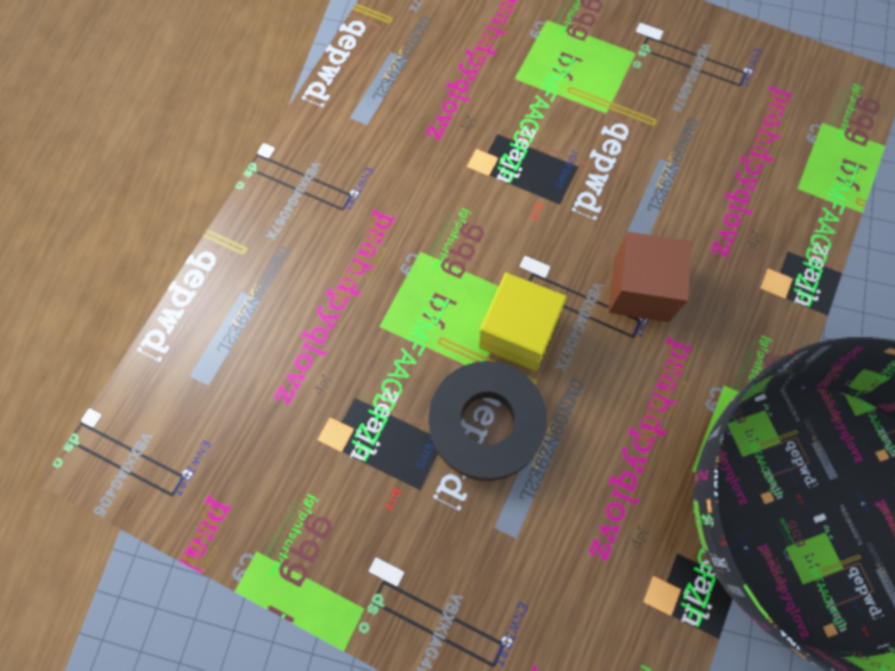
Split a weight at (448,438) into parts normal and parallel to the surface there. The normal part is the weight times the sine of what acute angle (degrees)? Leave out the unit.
90
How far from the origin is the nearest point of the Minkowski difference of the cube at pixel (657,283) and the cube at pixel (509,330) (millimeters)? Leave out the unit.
32
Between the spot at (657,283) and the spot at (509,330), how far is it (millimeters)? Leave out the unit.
94
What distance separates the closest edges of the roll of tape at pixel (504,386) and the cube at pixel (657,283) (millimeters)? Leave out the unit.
73
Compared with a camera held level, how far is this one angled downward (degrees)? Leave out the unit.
72
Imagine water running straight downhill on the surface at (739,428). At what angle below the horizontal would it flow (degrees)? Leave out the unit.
0
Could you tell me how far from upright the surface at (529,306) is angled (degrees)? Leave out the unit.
90
